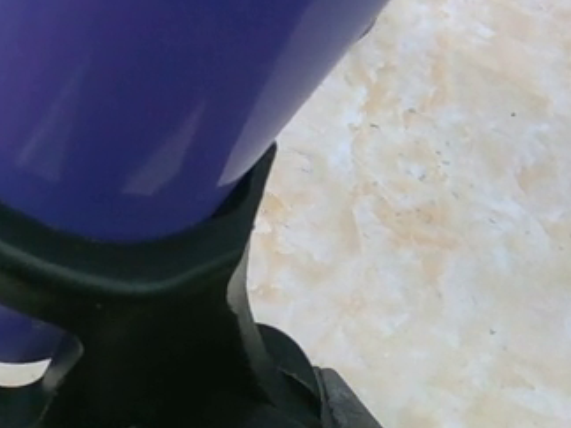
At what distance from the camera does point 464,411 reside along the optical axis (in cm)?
31.2

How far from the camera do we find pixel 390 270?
353 mm

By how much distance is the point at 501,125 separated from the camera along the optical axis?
1.453ft

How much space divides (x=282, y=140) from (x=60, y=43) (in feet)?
1.089

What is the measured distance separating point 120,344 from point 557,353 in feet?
0.978

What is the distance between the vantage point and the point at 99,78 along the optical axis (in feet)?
0.218

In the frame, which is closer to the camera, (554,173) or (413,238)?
(413,238)

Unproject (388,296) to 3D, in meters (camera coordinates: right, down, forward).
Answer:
(0.046, 0.038, 0.343)

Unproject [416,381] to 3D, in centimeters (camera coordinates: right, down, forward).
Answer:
(5.4, 7.0, 31.7)

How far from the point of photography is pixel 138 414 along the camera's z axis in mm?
102

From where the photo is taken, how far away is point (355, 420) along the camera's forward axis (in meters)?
0.117

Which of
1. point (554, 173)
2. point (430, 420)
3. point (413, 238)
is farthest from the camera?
point (554, 173)

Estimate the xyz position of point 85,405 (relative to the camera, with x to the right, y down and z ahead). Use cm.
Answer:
(-2.5, 2.4, 9.3)

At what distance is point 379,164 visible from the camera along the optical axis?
39.9 cm

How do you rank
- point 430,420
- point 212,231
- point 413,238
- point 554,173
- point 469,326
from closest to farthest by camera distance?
point 212,231 < point 430,420 < point 469,326 < point 413,238 < point 554,173

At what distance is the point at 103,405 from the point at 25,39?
0.050 m

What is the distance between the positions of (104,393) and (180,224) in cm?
2.6

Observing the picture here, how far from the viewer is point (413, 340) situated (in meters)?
0.330

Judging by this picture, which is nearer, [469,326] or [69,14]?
[69,14]

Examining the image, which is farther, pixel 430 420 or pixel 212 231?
pixel 430 420

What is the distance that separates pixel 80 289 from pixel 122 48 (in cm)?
2.5

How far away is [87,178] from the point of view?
0.240 ft
